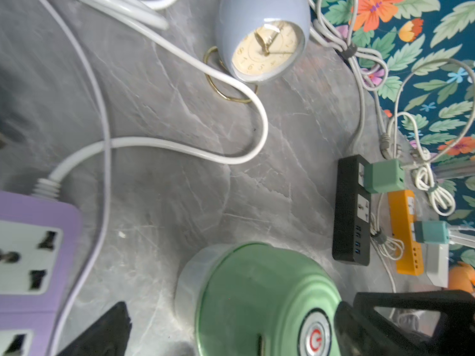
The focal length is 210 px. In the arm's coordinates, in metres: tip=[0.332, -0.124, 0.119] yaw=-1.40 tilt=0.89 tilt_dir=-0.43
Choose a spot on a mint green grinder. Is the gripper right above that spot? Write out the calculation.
Mint green grinder: at (264, 313)
Going straight down, the gripper lands at: (163, 281)
Error right in the image ≈ 0.018 m
Error up in the image ≈ -0.004 m
Image right, in the arm's axes = (cos(yaw), sin(yaw)) = (cos(-1.40), sin(-1.40)) = (0.170, -0.985)
Image up, in the arm's axes = (-sin(yaw), cos(yaw)) = (0.985, 0.170)
Move = error right × image right + error up × image up = 0.018 × (0.170, -0.985) + (-0.004) × (0.985, 0.170) = (-0.001, -0.018) m
Target = tip + move = (0.332, -0.124) + (-0.001, -0.018) = (0.331, -0.142) m
Length of the move = √((-0.001)² + (-0.018)²) = 0.018 m
Lined up (within 0.02 m)? 0.018 < 0.02, so yes
